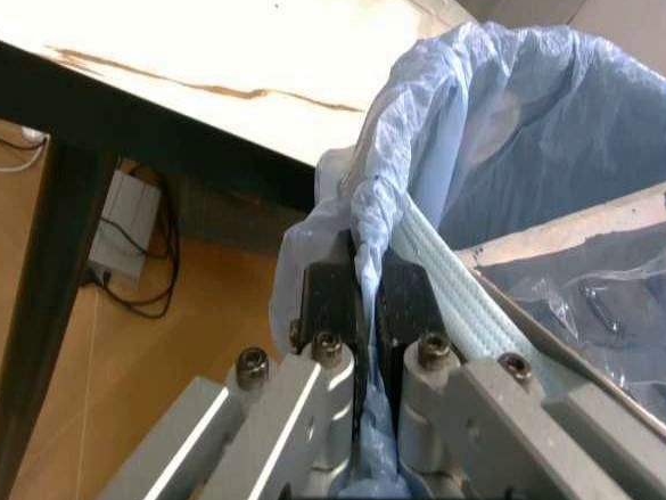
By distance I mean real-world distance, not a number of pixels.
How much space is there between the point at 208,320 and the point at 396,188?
1003 mm

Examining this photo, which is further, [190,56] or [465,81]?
[190,56]

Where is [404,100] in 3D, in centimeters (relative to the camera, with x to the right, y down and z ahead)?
(2.4, -3.7, 12.3)

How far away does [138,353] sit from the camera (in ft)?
2.905

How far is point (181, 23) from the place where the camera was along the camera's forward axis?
9.46 inches

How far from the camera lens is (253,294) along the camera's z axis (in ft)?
3.812

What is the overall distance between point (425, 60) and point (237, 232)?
3.582 feet

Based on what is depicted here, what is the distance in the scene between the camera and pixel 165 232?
107.9 cm

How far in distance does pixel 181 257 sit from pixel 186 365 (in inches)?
9.98

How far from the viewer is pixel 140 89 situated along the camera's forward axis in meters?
0.195

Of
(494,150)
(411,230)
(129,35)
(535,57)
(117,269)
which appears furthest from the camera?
(117,269)

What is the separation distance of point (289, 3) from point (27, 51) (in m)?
0.234

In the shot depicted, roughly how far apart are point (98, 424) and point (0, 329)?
0.810 feet

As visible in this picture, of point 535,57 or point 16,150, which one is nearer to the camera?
point 535,57

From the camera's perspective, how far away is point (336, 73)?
0.337 m

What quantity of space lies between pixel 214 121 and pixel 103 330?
826 millimetres

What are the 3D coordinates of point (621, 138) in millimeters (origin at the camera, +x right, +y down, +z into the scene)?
(135, -39, 174)

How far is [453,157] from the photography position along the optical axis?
156 millimetres

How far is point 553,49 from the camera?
15.5 centimetres

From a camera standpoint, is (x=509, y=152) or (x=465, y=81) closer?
(x=465, y=81)

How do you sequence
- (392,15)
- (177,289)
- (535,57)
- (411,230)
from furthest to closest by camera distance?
(177,289)
(392,15)
(535,57)
(411,230)

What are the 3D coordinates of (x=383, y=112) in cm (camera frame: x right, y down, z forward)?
(1.6, -3.3, 11.9)

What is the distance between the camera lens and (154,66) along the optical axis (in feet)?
0.682
